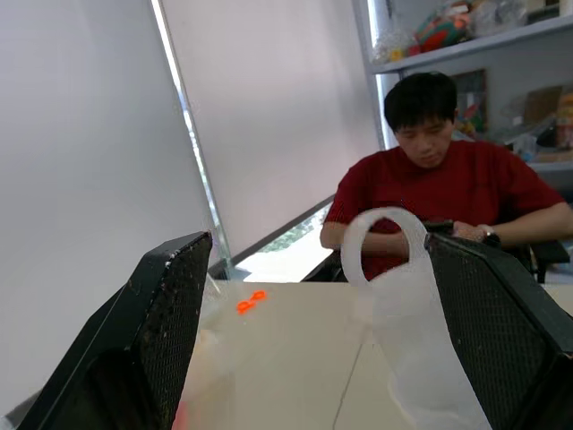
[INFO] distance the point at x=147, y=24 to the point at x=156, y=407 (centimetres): 99.1
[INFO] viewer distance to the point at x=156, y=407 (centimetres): 6.5
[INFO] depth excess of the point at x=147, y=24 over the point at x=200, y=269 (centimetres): 76.2
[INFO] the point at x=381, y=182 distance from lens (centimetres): 106.1
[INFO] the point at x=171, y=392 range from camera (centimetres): 7.1
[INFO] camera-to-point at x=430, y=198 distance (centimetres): 99.6
